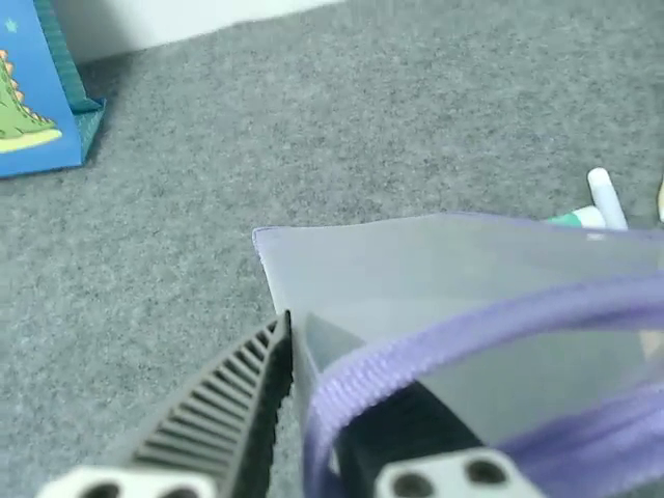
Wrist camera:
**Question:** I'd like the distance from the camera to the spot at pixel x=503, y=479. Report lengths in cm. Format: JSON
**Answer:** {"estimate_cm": 7.1}

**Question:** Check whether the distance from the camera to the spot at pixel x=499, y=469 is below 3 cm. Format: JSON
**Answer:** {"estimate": false}

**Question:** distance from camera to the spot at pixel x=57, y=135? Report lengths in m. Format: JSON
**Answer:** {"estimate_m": 0.385}

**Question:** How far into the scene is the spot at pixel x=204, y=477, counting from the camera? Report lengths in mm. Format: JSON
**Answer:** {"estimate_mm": 72}

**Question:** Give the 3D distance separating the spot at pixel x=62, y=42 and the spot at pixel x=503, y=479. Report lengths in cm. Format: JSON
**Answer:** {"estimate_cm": 43.9}

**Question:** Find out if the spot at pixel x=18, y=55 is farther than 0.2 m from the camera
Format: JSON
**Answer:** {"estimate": true}

